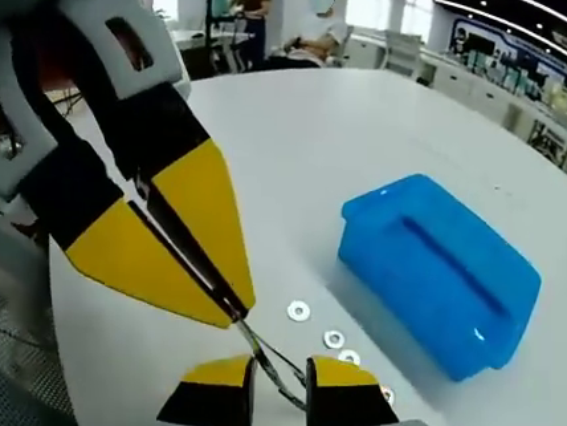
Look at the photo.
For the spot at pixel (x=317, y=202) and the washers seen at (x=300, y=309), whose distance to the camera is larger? the spot at pixel (x=317, y=202)
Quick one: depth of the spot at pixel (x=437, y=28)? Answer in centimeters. ~421 centimeters
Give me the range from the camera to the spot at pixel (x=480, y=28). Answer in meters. ~3.62 meters
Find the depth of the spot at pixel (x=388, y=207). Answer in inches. ~10 inches
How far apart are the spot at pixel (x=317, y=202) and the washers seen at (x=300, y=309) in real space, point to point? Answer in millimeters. ~131 millimeters
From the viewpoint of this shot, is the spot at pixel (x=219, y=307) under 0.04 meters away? no
